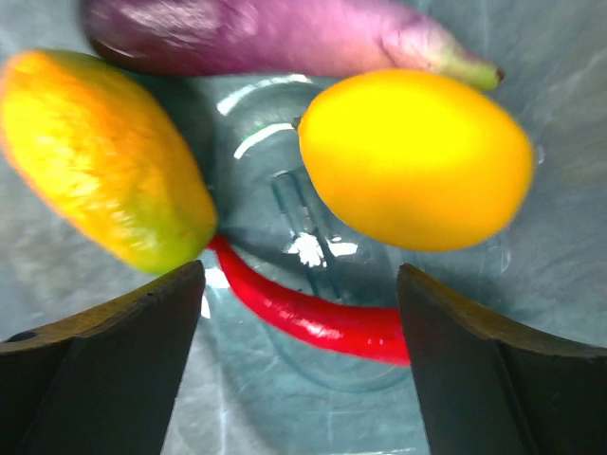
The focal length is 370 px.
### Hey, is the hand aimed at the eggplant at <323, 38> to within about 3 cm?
no

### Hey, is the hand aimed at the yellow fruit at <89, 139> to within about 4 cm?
no

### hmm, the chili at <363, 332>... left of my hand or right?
right

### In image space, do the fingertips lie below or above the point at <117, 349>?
above

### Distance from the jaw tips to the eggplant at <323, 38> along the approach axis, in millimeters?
56

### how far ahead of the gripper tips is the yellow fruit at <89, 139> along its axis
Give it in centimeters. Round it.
4

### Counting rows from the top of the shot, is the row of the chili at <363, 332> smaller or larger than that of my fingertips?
larger

